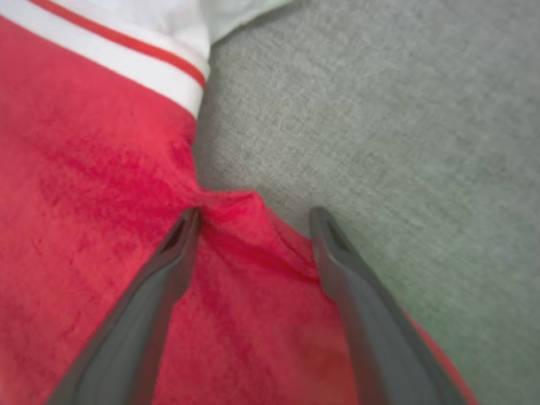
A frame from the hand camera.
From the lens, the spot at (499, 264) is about 8.7 cm away.
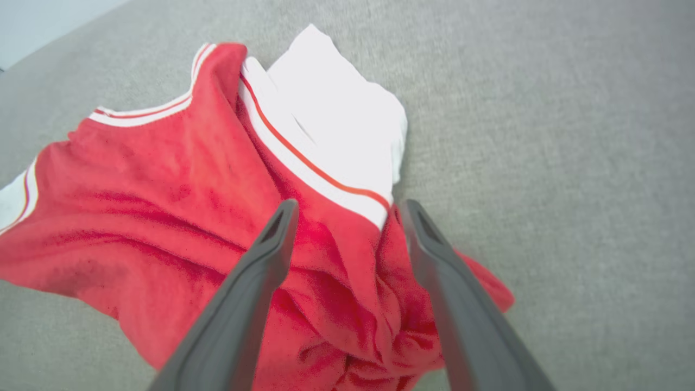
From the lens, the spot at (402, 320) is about 12.1 cm away.
